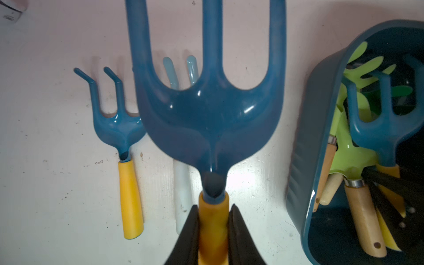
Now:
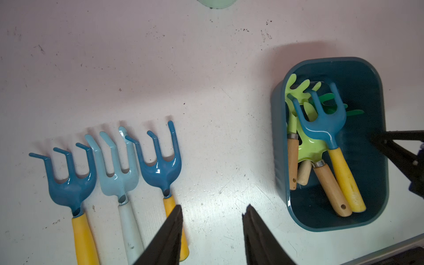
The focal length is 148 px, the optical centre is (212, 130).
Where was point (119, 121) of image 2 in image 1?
[186, 50]
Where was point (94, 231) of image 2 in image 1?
[139, 182]
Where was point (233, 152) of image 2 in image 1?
hidden
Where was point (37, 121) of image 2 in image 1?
[83, 29]
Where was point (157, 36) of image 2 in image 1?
out of view
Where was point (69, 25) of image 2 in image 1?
out of view
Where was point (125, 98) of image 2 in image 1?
[199, 17]
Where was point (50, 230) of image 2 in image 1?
[92, 169]
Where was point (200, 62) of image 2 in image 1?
out of view
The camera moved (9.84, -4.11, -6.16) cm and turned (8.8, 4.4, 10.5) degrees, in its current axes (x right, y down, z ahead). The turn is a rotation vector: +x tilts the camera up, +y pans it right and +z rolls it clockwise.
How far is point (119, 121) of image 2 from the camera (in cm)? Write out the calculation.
Same point in image 1: (186, 50)
Lens distortion: small, but non-square pixels can throw off triangulation
Estimated depth ≈ 25.3 cm
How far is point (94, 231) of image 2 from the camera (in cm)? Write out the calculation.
Same point in image 1: (139, 182)
Lens distortion: small, but non-square pixels can throw off triangulation
Estimated depth ≈ 25.0 cm
